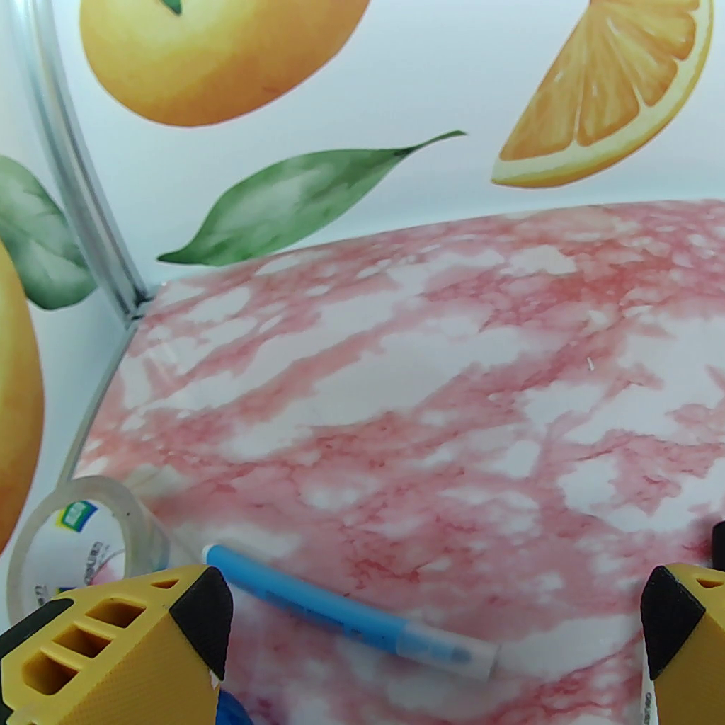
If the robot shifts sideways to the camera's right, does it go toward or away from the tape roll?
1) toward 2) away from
2
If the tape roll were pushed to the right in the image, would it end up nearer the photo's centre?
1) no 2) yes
2
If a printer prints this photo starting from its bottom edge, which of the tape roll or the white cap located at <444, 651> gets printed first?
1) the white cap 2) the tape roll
1
